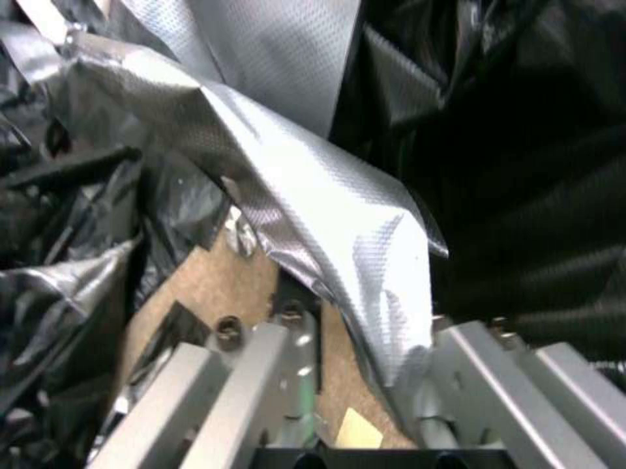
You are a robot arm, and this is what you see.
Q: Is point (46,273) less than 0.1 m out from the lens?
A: no
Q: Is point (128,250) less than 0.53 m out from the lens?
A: yes
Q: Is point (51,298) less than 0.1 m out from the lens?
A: no
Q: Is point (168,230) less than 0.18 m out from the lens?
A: no
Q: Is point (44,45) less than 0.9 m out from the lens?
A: yes
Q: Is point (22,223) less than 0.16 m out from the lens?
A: no
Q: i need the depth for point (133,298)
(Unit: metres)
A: 0.344
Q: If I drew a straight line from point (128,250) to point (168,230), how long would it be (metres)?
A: 0.050
